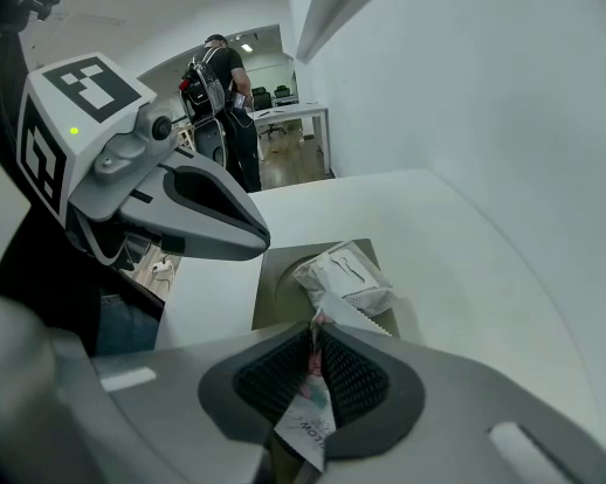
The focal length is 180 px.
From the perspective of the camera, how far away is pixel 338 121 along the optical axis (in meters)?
1.247

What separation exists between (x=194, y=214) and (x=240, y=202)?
0.040 meters

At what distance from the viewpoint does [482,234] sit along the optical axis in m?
0.226

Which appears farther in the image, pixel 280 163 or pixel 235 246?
pixel 280 163

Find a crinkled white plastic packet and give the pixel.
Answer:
[346, 279]

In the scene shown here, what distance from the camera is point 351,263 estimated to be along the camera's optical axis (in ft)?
0.489

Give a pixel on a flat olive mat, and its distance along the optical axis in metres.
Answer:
(282, 287), 0.161 metres

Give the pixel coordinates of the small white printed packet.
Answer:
(303, 416)

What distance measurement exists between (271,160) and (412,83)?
8.341ft

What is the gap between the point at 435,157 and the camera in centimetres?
36.2

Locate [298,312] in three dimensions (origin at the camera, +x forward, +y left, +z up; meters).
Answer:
(0.142, 0.004, -0.059)

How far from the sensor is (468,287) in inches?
7.04

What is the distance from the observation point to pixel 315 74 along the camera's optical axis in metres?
1.713

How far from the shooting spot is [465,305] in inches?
6.51

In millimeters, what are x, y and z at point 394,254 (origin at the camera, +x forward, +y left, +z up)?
(241, -136, -19)

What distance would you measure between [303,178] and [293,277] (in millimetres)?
2070

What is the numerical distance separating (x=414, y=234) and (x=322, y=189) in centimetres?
21.7

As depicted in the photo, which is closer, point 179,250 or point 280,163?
point 179,250

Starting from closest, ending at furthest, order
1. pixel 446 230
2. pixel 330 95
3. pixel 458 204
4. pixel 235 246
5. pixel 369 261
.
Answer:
pixel 235 246
pixel 369 261
pixel 446 230
pixel 458 204
pixel 330 95

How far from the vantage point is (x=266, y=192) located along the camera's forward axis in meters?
0.415
